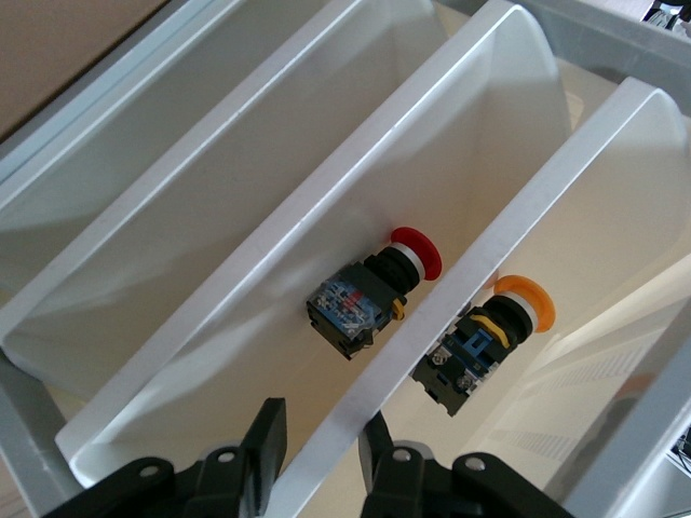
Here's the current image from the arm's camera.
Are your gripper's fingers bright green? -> No, they're black.
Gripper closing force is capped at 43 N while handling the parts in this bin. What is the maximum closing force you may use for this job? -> The closing force is capped at 43 N.
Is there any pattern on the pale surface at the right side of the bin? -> Yes, there are rows of small, faint raised or printed marks on it.
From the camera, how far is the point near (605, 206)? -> 22.6 cm
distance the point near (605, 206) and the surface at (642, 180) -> 3.0 cm
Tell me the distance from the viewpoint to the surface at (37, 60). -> 20.4 cm
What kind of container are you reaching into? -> A grey bin with pale, sloping dividers
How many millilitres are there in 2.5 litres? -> There are 2,500 millilitres in 2.5 litres.
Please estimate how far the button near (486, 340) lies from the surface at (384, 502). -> 12.6 cm
